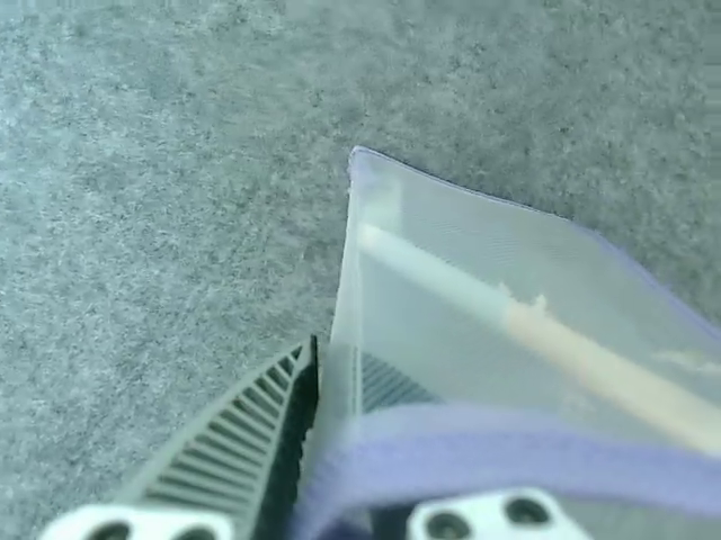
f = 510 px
Distance of pixel x=110, y=288 from the lens in centimetres? Just the number. 24.2
Distance of pixel x=180, y=30 from the lens in centimetres? Just the number. 24.1
Distance of pixel x=507, y=84 from the lens in centimetres? Just the number. 27.4
Distance of pixel x=247, y=216 from the lens in centimetres? Just the number. 25.2
Distance of pixel x=148, y=210 from the lens in centimetres? Just the number. 24.4
Distance of pixel x=482, y=136 from the lens in centimetres? Just the number. 27.3
